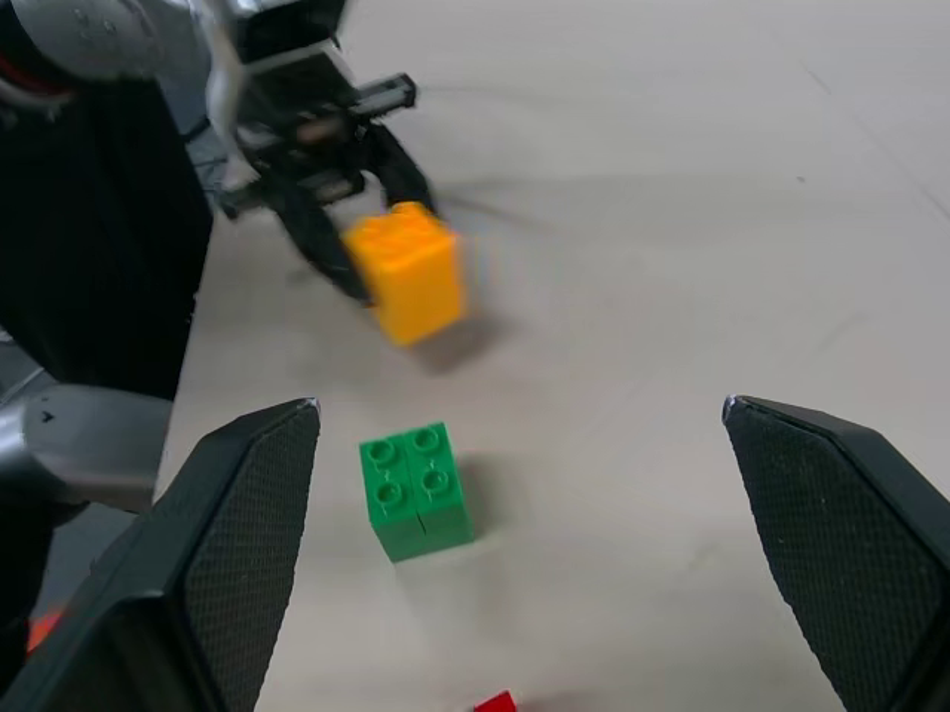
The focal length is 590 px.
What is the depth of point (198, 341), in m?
0.274
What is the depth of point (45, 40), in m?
0.259
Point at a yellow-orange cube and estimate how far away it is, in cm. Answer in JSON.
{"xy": [404, 251], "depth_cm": 21.2}
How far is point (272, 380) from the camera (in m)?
0.255
